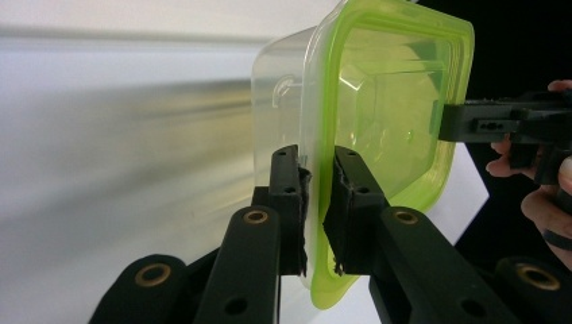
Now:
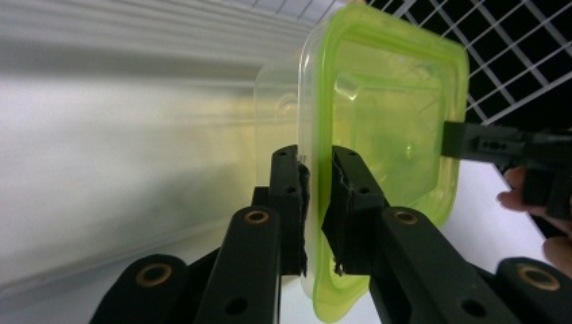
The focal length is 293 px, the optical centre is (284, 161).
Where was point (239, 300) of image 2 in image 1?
on the gripper
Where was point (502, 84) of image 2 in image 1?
out of view
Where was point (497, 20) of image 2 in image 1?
out of view
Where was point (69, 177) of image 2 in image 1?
out of view
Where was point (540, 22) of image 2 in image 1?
out of view
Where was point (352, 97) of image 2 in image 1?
moved
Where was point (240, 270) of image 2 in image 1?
on the gripper
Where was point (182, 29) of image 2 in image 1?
out of view
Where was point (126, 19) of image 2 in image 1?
out of view
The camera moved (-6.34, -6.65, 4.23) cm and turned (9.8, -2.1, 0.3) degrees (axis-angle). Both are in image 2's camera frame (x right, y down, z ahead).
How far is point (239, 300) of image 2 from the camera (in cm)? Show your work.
In image 1: it moves with the camera, so can't triangulate
Depth by eye ≈ 4.8 cm
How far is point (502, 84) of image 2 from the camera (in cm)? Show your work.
In image 1: out of view, so can't triangulate
Depth by eye ≈ 26.7 cm
